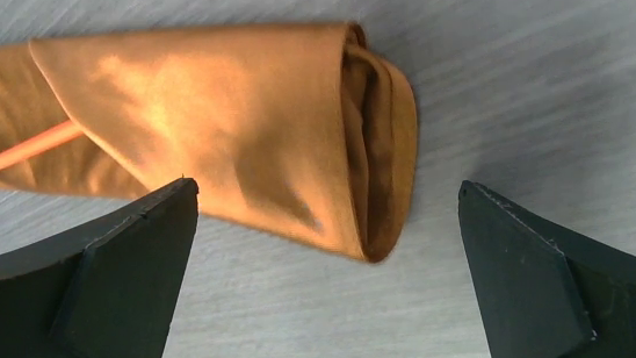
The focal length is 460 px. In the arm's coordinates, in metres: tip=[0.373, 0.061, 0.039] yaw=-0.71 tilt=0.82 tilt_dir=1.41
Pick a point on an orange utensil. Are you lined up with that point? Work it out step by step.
Orange utensil: at (62, 134)
Spot straight below the gripper: (325, 194)
Offset right in the picture ≈ -0.143 m
Offset up in the picture ≈ 0.007 m
Picture right, in the arm's axes = (cos(yaw), sin(yaw)) = (cos(-0.71), sin(-0.71)) = (0.758, -0.652)
Picture up, in the arm's axes = (-sin(yaw), cos(yaw)) = (0.652, 0.758)
Move = offset right * picture right + offset up * picture up = -0.143 * (0.758, -0.652) + 0.007 * (0.652, 0.758) = (-0.104, 0.099) m
Goal = tip + move = (0.373, 0.061) + (-0.104, 0.099) = (0.269, 0.160) m
Length of the move = sqrt((-0.104)^2 + 0.099^2) = 0.144 m
Lined up (within 0.02 m)? 0.144 >= 0.02, so no
